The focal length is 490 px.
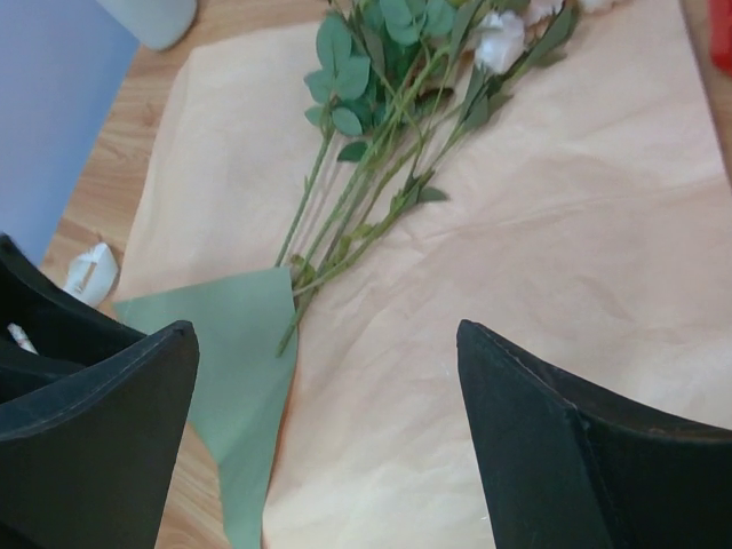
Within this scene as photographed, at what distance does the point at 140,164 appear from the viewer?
1.988ft

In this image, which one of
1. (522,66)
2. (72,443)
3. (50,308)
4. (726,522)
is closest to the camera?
(726,522)

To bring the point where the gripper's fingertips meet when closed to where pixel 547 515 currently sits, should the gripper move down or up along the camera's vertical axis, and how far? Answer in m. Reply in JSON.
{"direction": "down", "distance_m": 0.026}

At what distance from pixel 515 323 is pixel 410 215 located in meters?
0.123

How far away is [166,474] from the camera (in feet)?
0.388

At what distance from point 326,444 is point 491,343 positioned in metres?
0.289

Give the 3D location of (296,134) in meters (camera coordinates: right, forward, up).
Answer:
(-0.071, 0.495, 0.143)

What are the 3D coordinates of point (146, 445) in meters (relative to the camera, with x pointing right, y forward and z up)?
(-0.049, 0.105, -0.038)

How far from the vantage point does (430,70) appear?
1.304 ft

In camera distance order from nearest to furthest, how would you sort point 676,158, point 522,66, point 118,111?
point 676,158, point 522,66, point 118,111

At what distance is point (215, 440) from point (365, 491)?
0.152m

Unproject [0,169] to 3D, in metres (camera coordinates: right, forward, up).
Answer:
(-0.495, 0.622, 0.142)

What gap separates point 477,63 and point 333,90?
120 mm

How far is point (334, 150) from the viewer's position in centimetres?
46.8

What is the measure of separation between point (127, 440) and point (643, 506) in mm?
89

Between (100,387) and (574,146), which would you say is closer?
(100,387)

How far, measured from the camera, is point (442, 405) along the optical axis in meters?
0.352

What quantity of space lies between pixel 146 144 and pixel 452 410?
1.665 ft

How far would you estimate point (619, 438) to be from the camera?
0.222ft

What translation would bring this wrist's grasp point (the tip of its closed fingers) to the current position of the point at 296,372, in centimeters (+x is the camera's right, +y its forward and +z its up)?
(-4.1, 26.2, -6.5)

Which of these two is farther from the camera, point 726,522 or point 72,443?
point 72,443

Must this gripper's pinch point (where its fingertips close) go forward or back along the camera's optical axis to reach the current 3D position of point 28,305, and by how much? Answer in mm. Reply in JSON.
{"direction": "forward", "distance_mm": 105}

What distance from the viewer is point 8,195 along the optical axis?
2.087 feet

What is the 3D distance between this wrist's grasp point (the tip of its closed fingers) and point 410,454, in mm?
236

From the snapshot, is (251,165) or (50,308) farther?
(251,165)

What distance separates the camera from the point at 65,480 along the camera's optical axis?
7.3 centimetres

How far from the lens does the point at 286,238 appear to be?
45.2cm
